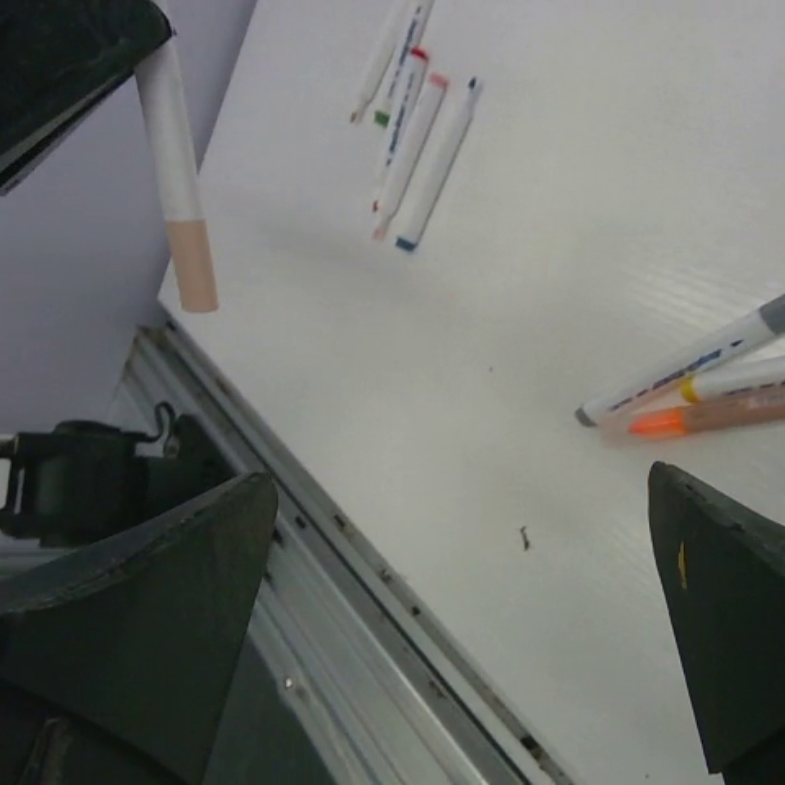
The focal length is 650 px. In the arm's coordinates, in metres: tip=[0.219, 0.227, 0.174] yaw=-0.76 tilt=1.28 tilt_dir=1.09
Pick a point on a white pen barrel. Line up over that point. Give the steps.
White pen barrel: pixel (161, 89)
Spot straight below the gripper: (727, 524)
Gap right in the picture ~ -0.073 m
Gap up in the picture ~ 0.121 m
Picture right, in the arm's axes = (cos(yaw), sin(yaw)) = (cos(-0.76), sin(-0.76)) = (0.725, -0.689)
Picture up, in the arm's axes = (-sin(yaw), cos(yaw)) = (0.689, 0.725)
Move = gap right * picture right + gap up * picture up = -0.073 * (0.725, -0.689) + 0.121 * (0.689, 0.725) = (0.030, 0.138) m
Target = tip + move = (0.219, 0.227) + (0.030, 0.138) = (0.249, 0.365) m
Distance to move = sqrt(0.030**2 + 0.138**2) = 0.141 m
Lined up already (within 0.02 m)? 0.141 >= 0.02, so no
